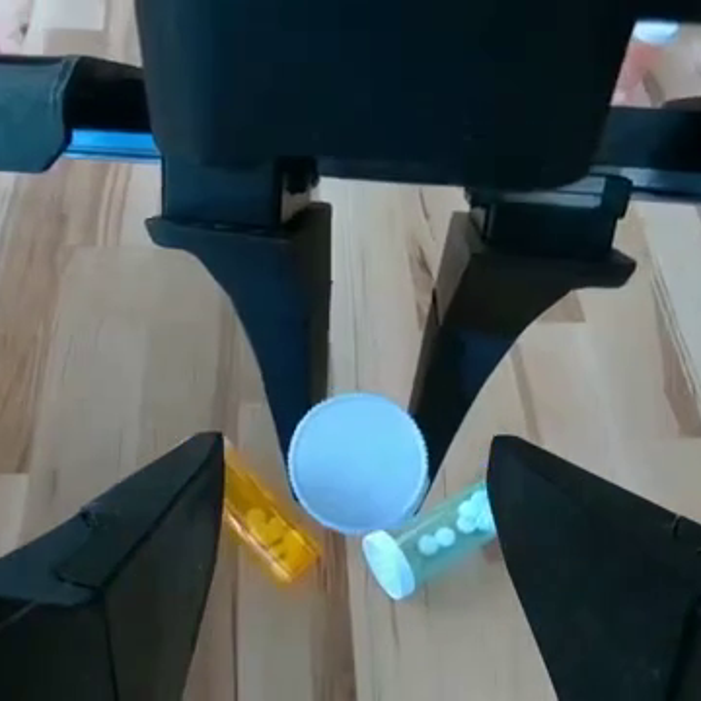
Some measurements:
Input: Robot, how far forward along the tool axis is the toppled orange bottle at x=279, y=542 from your fingertips?
[A] 23cm
[B] 16cm
[C] 34cm
[D] 11cm
Output: [D] 11cm
Input: In which direction and by how much should the end effector translate sideways to align with the toppled orange bottle at x=279, y=542?
[A] 2cm to the left
[B] 2cm to the right
Output: [A] 2cm to the left
Input: I want to point straight at the toppled orange bottle at x=279, y=542. In my camera view, up or down?
[A] down
[B] up
Output: [A] down
